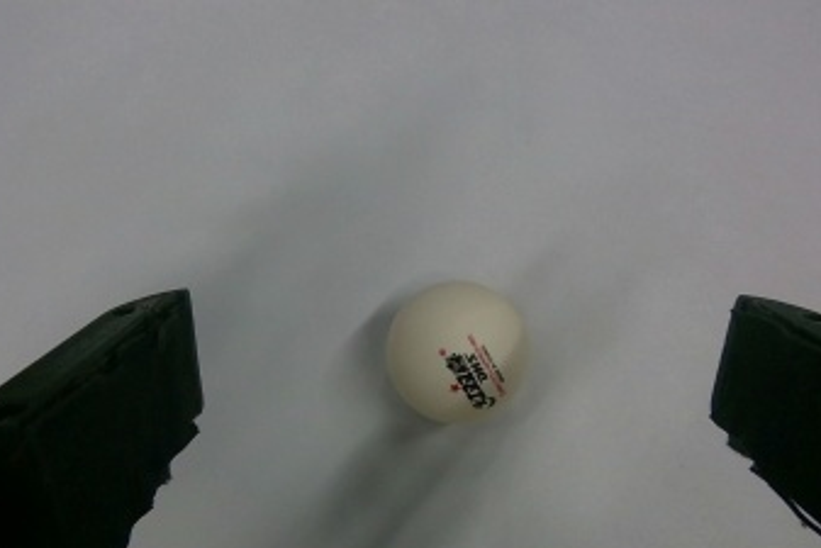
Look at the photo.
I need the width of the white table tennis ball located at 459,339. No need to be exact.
4cm

